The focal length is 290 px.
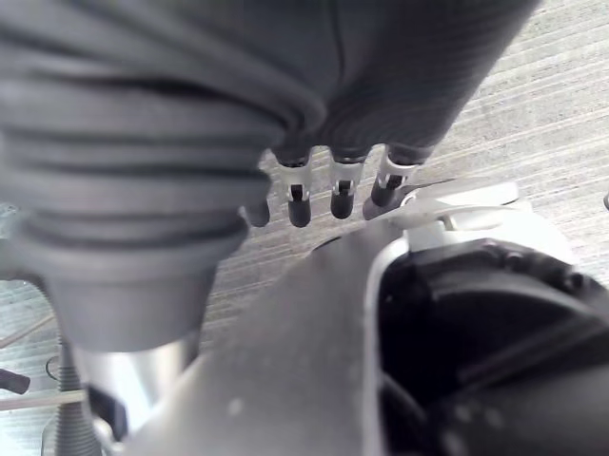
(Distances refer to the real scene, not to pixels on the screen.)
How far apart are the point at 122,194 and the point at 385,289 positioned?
67 millimetres

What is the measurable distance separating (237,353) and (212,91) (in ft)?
0.178

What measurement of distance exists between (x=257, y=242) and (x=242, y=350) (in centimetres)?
59.6

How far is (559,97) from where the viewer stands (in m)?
0.475

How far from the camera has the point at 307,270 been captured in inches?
3.30

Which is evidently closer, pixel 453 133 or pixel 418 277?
pixel 418 277

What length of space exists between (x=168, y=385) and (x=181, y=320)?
0.015 meters

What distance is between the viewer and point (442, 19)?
6.8cm

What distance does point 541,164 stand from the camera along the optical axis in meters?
0.496

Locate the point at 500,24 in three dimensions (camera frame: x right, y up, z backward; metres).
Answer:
(0.052, 0.054, -0.071)

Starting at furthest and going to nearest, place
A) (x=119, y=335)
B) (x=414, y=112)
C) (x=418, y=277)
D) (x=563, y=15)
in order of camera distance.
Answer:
(x=563, y=15)
(x=414, y=112)
(x=418, y=277)
(x=119, y=335)

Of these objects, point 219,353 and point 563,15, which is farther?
point 563,15

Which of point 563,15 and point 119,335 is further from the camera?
point 563,15

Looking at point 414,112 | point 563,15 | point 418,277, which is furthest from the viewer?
point 563,15

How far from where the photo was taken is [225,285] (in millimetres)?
696

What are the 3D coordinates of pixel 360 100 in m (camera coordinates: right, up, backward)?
(0.021, 0.046, -0.095)

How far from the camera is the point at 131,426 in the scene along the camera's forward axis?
0.064 metres

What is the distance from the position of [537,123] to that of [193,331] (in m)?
0.645

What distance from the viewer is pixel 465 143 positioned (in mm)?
517

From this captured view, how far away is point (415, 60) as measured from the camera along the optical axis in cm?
7.9

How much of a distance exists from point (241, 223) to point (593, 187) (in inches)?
26.42

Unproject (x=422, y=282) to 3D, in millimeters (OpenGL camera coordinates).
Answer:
(35, -12, -79)

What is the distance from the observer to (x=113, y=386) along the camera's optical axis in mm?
64
